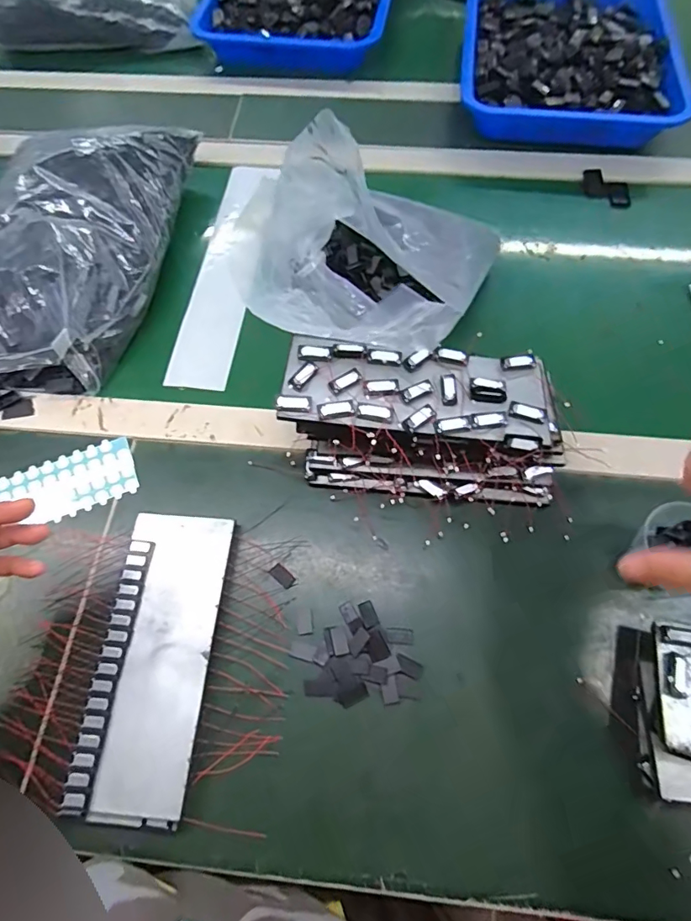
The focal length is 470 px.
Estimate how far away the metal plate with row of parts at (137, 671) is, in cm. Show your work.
Endpoints: (179, 516), (116, 825)
True size ≈ 23.5 cm
Size in pixels = √((179 - 116)² + (825 - 516)²) = 315 px
Distance from the camera = focal length × true size / size in pixels = 470 × 23.5 / 315 = 35.1 cm
